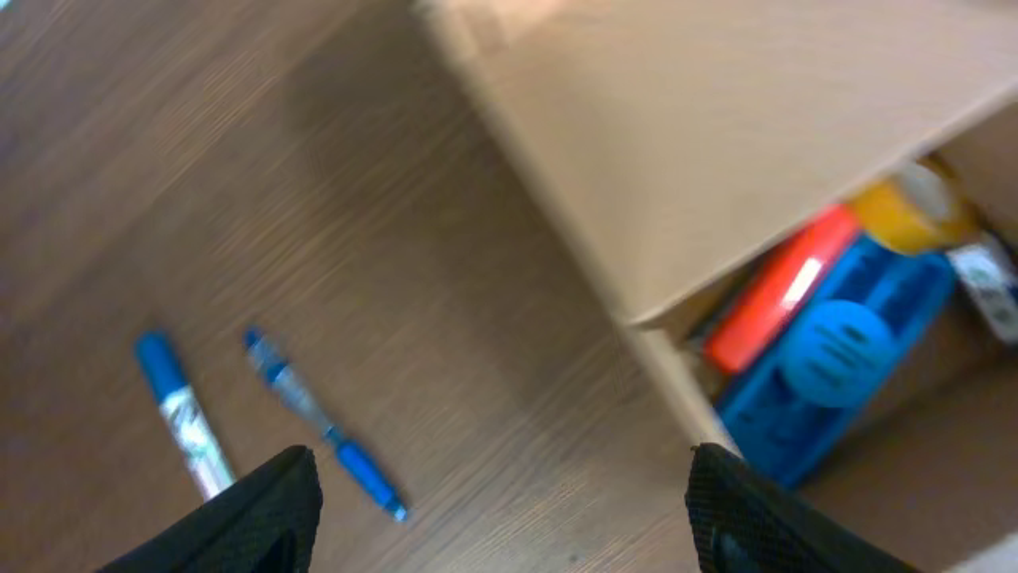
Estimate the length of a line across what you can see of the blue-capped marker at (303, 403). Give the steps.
True span ≈ 14.5 cm
Edge pixels: (245, 335), (404, 519)
Span in pixels = √((404 − 245)² + (519 − 335)²) = 243 px
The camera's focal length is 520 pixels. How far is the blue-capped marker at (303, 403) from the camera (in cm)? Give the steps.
Depth = focal length × true span ÷ span in pixels = 520 × 14.5 ÷ 243 = 31.0 cm
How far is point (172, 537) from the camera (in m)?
0.062
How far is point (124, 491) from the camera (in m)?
0.320
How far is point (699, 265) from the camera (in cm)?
19.1
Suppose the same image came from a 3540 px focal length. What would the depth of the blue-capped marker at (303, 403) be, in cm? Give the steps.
Depth = focal length × true span ÷ span in pixels = 3540 × 14.5 ÷ 243 = 211.2 cm
